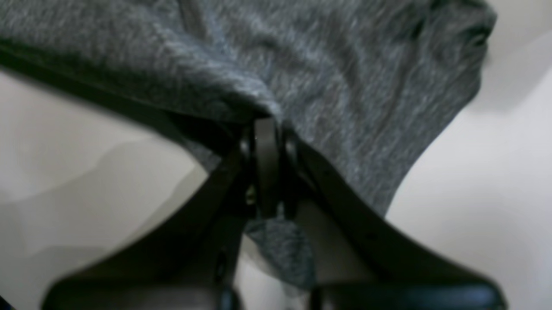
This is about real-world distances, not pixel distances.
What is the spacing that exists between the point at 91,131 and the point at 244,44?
0.095m

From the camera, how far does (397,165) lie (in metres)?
0.146

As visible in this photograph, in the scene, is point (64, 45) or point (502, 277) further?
point (502, 277)

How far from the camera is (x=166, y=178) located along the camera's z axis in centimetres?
13.0

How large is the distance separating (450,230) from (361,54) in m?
0.125

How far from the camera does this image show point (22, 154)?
121 mm

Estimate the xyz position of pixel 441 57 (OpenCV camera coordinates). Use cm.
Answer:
(10.6, -6.3, 15.0)

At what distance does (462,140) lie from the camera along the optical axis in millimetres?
154

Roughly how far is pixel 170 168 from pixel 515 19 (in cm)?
24.9

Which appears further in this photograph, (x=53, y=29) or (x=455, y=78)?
(x=455, y=78)

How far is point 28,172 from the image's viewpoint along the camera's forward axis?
0.399ft

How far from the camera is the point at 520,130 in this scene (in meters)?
0.160

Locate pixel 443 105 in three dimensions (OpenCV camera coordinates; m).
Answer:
(0.107, -0.032, 0.150)

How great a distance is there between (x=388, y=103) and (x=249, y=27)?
95mm

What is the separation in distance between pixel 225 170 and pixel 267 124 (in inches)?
1.25

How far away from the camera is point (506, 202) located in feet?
0.519

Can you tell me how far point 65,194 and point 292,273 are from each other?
0.128 metres

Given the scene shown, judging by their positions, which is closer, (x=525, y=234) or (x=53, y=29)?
(x=53, y=29)

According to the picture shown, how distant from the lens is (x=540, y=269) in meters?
0.162

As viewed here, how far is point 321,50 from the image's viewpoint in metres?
0.138

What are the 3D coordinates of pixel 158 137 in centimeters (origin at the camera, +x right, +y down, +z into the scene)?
(-6.5, -1.0, 13.0)
